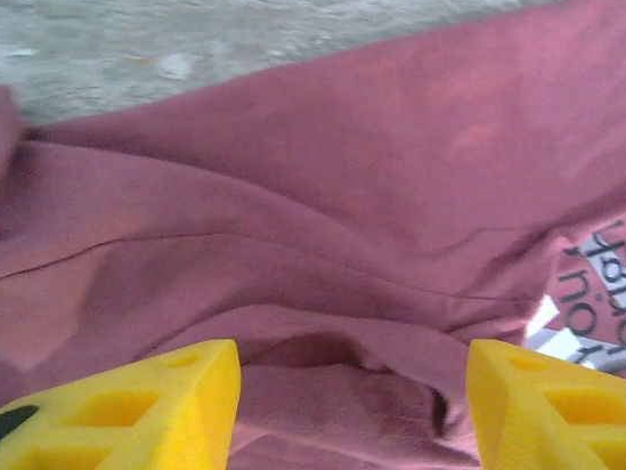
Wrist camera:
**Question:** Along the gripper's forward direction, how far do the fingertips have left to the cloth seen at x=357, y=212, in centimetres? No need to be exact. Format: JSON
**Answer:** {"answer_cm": 9}

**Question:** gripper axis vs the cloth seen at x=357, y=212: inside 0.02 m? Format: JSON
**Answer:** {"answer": true}

